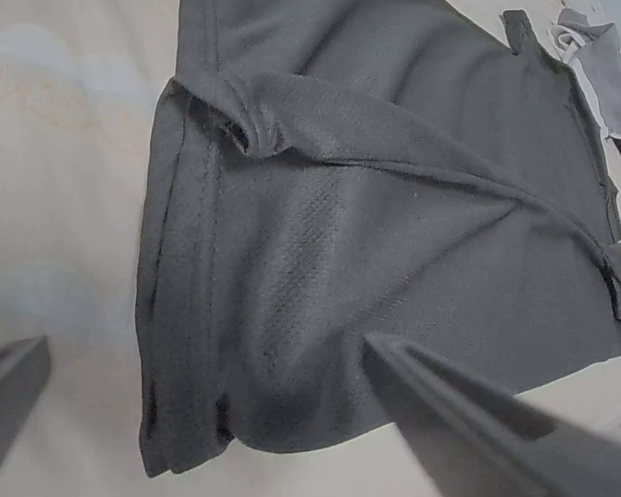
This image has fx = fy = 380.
Check if point column 249, row 460 is closer to camera than point column 52, row 219. True or false? false
Is point column 225, row 322 in excess of 3.2in from the lens? True or false? true
For this image, determine the depth of point column 494, row 293. 8in
Looking at this photo, what's the depth of point column 119, row 91? 4in
Let me know the depth of point column 202, row 164. 5in
Compute the depth of point column 83, row 168 in camera coordinates. 4in
